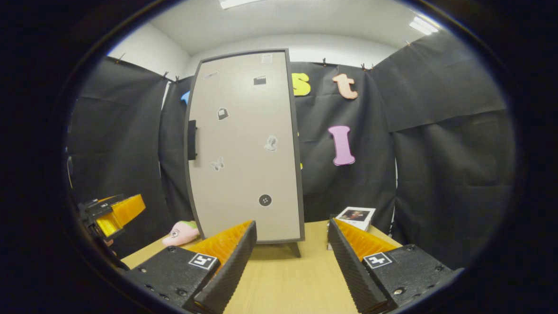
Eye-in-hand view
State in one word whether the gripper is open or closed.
Open

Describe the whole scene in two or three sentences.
A pale cabinet with a dark frame, a black handle and several small stickers stands on a light wooden table, with a pink plush-like object to its left and a white item with a dark picture to its right. Black cloth hangs behind it, with colourful letter shapes on it. Two gripper jaws with orange and black parts reach in from the bottom of the view.

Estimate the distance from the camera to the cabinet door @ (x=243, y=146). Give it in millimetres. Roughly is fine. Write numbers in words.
Four hundred seventy millimetres

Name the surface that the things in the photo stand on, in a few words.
A light wooden tabletop

